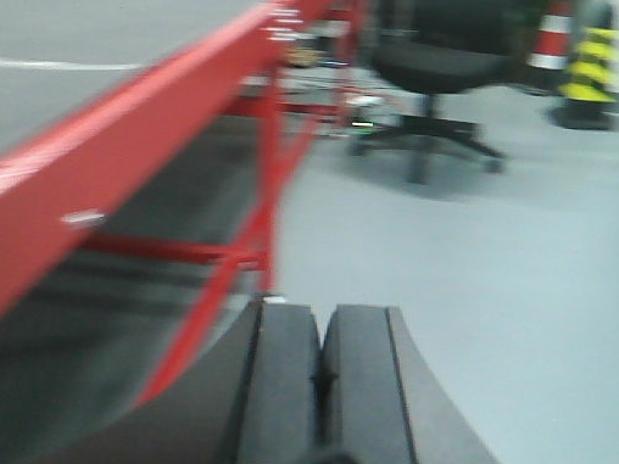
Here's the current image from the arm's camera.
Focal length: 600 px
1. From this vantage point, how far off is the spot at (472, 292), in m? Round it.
The depth is 1.71 metres.
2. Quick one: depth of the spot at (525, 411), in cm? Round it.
Looks like 133 centimetres.
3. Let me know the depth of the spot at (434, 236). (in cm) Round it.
199 centimetres or so.
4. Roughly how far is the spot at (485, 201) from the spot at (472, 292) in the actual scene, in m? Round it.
They're about 0.63 metres apart.
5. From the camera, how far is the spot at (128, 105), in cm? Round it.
Somewhere near 61 centimetres.
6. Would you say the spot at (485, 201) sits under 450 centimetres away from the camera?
Yes
